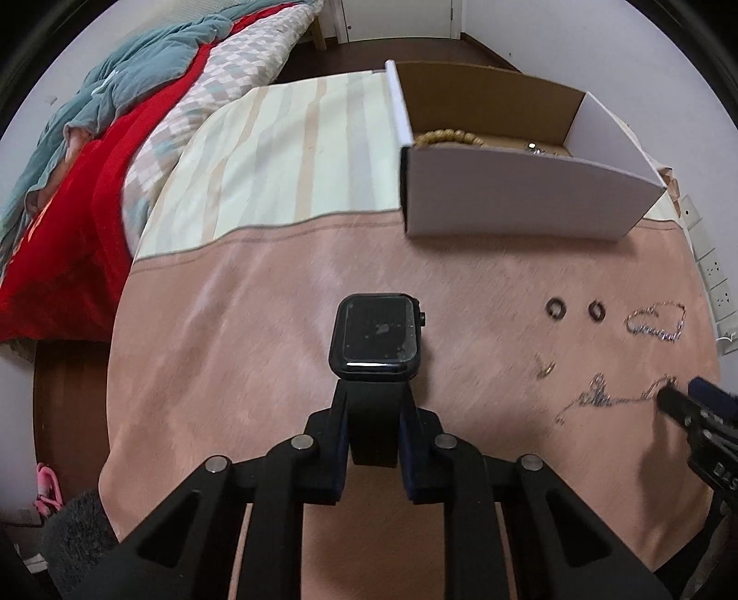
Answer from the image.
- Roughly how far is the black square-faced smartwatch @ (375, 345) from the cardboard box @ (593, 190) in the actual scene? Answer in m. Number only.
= 0.152
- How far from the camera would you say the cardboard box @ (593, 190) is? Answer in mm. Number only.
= 114
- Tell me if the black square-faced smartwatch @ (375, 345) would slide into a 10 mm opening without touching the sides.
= no
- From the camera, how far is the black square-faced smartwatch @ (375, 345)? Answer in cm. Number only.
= 10.3
